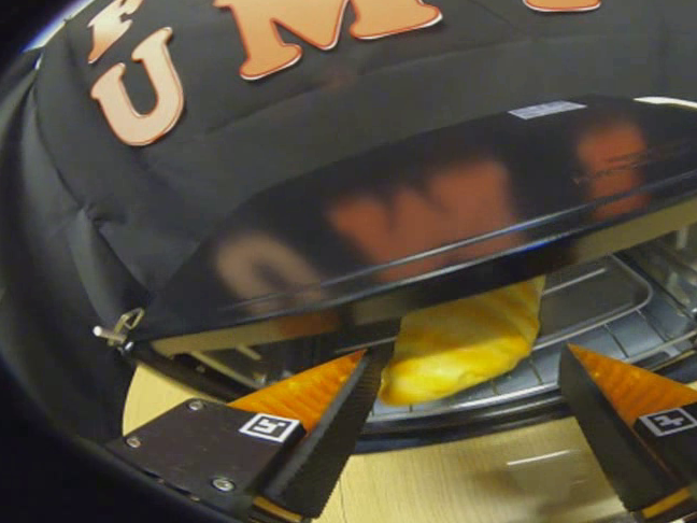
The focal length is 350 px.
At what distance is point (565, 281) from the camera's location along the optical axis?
21.6 centimetres

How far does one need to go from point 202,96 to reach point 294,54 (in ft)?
0.734

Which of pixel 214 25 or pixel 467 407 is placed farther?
pixel 214 25

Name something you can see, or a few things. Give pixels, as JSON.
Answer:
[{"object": "toaster oven", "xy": [458, 211]}, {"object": "wire rack", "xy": [620, 335]}]

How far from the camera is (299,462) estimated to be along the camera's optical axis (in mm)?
80

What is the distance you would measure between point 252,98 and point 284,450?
2.280 feet

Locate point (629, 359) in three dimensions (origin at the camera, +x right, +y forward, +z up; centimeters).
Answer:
(17.2, 16.5, -8.0)

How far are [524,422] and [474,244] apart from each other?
6.76 inches

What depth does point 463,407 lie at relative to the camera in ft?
0.681

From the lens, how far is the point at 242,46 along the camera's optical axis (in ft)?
1.773

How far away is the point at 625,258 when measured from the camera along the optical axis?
194 millimetres

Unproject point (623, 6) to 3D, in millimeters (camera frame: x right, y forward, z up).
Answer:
(466, 338, 576)

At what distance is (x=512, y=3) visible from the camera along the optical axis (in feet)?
1.344

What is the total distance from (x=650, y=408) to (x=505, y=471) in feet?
0.539

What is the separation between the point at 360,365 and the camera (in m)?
0.150

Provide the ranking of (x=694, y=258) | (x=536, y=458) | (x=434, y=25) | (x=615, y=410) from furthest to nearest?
(x=434, y=25) > (x=536, y=458) > (x=694, y=258) > (x=615, y=410)

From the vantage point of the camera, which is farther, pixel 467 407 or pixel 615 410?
pixel 467 407

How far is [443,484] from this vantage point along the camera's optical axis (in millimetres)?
198
